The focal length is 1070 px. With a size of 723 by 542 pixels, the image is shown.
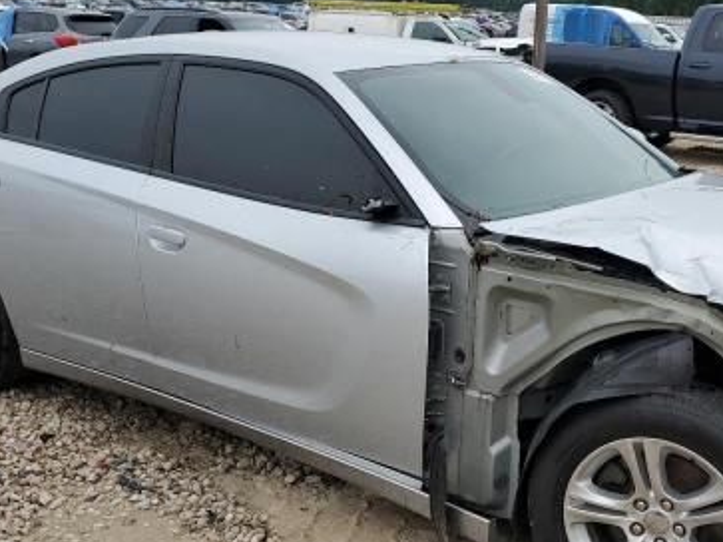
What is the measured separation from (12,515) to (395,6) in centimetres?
2544

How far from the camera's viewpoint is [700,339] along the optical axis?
9.14ft

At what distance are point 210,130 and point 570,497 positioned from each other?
6.11ft

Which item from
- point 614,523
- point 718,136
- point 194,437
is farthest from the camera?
point 718,136

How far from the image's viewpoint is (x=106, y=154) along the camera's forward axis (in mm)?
4228

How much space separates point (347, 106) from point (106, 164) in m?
1.12

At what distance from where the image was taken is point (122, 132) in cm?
422

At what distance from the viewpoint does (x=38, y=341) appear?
455 centimetres

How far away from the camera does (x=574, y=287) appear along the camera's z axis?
2.96 m

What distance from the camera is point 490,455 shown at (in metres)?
3.15

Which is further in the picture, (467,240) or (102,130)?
(102,130)

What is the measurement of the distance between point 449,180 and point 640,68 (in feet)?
33.7

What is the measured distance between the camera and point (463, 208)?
3276 mm

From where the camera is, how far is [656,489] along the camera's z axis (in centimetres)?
288

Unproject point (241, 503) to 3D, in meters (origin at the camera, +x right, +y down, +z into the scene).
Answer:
(-0.43, 0.84, 3.91)

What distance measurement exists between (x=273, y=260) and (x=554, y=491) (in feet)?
3.89

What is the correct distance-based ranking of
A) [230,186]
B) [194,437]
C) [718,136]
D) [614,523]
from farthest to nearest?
[718,136]
[194,437]
[230,186]
[614,523]

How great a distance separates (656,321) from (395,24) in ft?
67.1

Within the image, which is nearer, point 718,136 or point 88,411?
point 88,411

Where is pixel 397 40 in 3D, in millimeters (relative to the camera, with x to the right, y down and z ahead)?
(146, -904, 4314)

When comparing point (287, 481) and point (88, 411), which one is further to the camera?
point (88, 411)

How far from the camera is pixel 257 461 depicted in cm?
421

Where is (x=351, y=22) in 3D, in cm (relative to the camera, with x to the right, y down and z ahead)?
(-18, -530, 2361)
